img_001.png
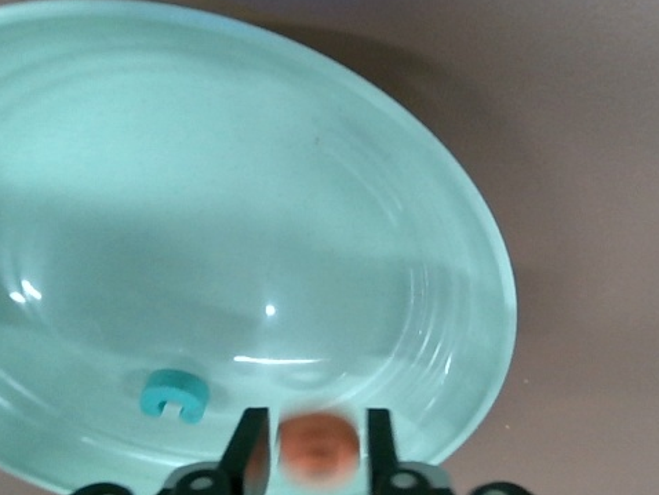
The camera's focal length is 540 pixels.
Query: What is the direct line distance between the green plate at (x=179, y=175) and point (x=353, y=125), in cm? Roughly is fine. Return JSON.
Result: {"estimate_cm": 5}
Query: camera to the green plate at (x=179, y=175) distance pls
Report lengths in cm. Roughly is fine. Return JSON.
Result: {"estimate_cm": 15}
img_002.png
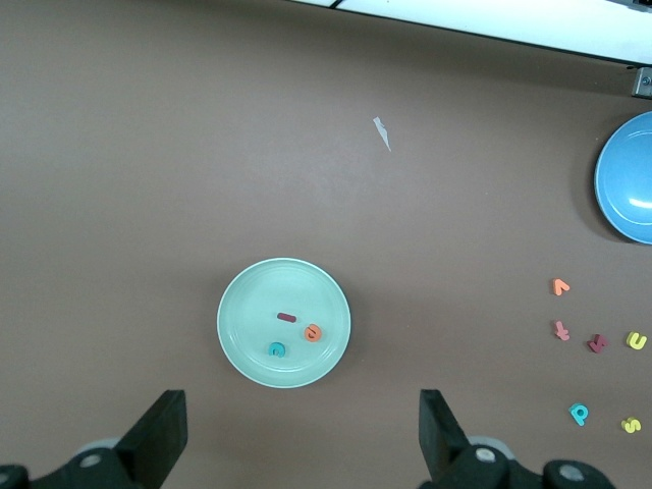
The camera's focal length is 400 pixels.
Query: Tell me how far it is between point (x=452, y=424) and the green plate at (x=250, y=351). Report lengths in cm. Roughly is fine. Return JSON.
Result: {"estimate_cm": 52}
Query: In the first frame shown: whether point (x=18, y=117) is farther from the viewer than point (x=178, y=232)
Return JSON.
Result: {"estimate": false}
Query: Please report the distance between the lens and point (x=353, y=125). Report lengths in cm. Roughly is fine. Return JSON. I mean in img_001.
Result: {"estimate_cm": 13}
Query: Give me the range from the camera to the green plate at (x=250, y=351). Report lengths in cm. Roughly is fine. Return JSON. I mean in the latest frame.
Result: {"estimate_cm": 60}
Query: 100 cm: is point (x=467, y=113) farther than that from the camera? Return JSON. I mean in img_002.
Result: {"estimate": false}
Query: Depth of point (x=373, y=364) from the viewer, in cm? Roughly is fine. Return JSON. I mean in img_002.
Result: {"estimate_cm": 62}
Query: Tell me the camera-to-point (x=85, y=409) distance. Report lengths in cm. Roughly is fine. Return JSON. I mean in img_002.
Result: {"estimate_cm": 61}
